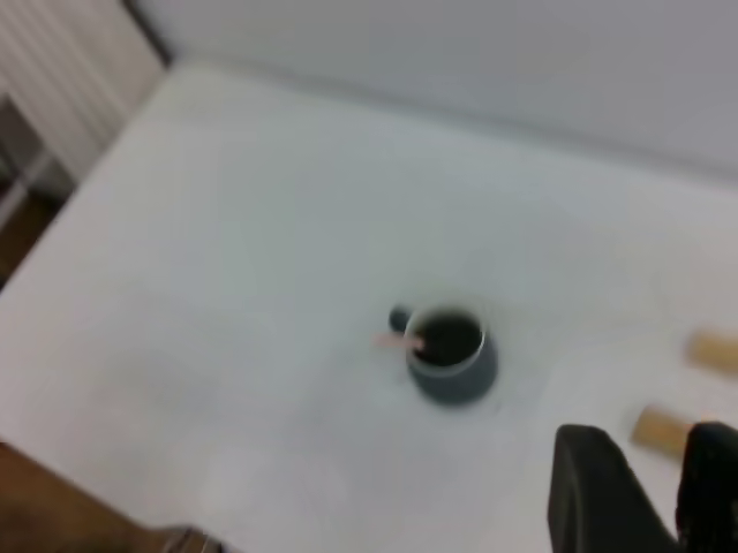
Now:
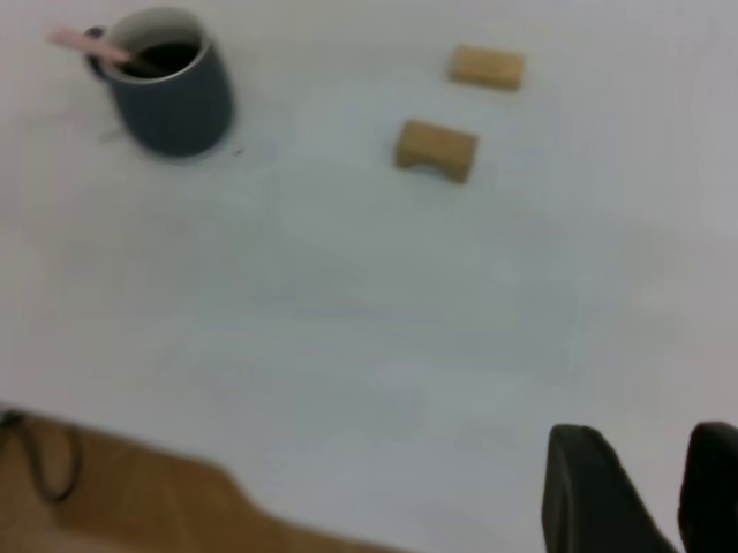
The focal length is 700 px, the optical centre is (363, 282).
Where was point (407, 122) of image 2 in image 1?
[643, 404]
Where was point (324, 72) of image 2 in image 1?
[573, 340]
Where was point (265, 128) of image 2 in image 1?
[519, 387]
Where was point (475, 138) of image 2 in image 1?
hidden
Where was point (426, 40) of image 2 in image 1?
[668, 319]
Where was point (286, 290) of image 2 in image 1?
[524, 541]
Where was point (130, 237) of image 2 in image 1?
[408, 469]
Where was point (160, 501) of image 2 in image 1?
out of view
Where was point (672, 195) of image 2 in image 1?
out of view
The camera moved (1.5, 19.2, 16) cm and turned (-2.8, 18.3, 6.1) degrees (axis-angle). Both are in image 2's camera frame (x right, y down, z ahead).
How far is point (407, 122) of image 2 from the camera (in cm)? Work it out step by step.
Same point in image 1: (643, 404)
Lens distortion: small
With the camera's turn undone = (643, 404) rotated by (2.8, -18.3, -6.1) degrees = (414, 345)
Parallax in y = 345 - 122 = 223 px
Pixels from centre = 345 - 282 = 63 px
Depth = (focal length * move down - pixels from centre * move ahead) / parallax = (700 * 19.2 - 63 * 16) / 223 = (13440 - 1008) / 223 = 12432 / 223 = 55.7 cm
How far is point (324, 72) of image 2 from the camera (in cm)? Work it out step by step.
Same point in image 1: (573, 340)
Lens distortion: small
With the camera's turn undone = (573, 340) rotated by (2.8, -18.3, -6.1) degrees = (347, 294)
Parallax in y = 294 - 72 = 222 px
Pixels from centre = 294 - 282 = 12 px
Depth = (focal length * move down - pixels from centre * move ahead) / parallax = (700 * 19.2 - 12 * 16) / 222 = (13440 - 192) / 222 = 13248 / 222 = 59.7 cm
